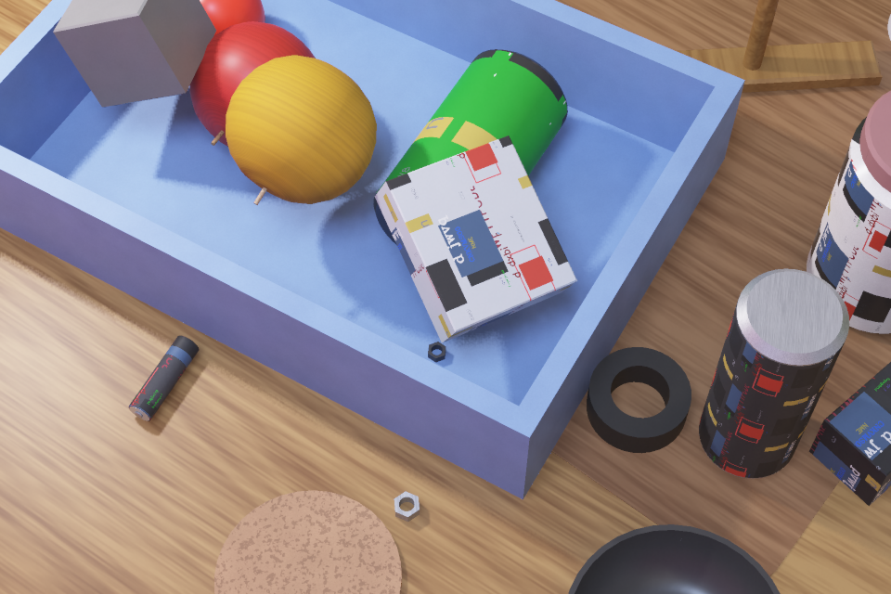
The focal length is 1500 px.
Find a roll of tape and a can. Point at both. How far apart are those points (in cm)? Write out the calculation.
Roll of tape: at (648, 373), depth ~ 82.8 cm
Can: at (771, 371), depth ~ 70.7 cm
Offset in the image plane ~ 4.2 cm
Depth offset = 82.8 - 70.7 = 12.1 cm
Straight-line distance = sqrt(offset in the image plane**2 + depth offset**2) = sqrt(4.2**2 + 12.1**2) = 12.8 cm
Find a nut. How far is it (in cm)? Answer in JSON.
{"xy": [406, 498], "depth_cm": 79.9}
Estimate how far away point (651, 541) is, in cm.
76.6
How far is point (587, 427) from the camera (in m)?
0.82
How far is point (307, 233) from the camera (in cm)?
88.8
